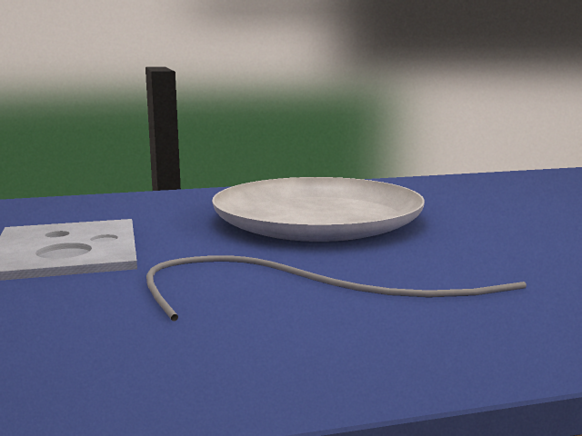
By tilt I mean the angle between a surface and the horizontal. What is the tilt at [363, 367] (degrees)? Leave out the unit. 0
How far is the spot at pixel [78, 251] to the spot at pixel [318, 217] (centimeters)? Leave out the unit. 28.0
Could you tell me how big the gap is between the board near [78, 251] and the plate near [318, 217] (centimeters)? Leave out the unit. 9.4
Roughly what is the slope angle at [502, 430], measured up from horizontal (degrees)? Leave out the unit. 90
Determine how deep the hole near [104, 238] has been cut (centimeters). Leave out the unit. 0.3
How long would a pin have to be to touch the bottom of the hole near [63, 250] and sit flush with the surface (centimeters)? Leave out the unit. 0.6
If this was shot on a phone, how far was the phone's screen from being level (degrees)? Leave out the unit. 75
